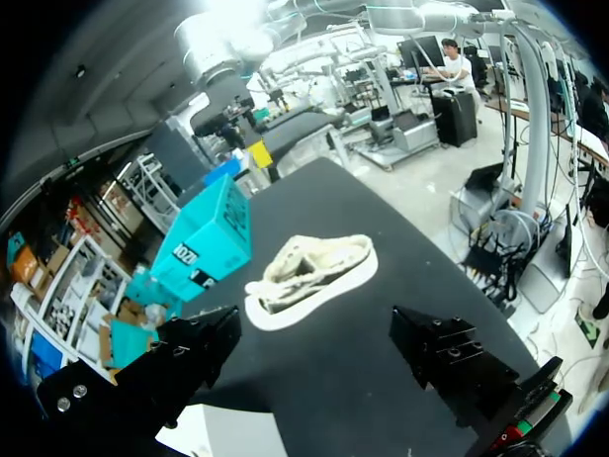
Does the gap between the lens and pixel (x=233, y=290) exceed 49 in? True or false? false
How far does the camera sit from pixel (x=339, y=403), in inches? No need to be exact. 8 in
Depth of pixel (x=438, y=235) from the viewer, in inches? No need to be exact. 41 in
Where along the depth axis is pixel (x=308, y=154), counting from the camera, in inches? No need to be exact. 114 in
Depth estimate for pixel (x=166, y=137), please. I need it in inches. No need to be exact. 56 in
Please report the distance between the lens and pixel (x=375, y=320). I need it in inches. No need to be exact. 11 in
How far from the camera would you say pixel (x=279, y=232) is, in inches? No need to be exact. 23 in
